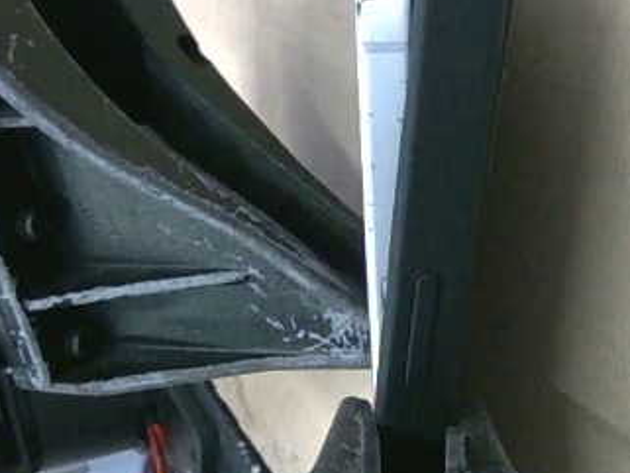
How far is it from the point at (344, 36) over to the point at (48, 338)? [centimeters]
10.1
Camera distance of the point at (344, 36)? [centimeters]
22.0
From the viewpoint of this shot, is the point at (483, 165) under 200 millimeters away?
Yes.
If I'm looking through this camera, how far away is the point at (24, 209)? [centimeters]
19.0
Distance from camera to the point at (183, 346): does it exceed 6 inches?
Yes.
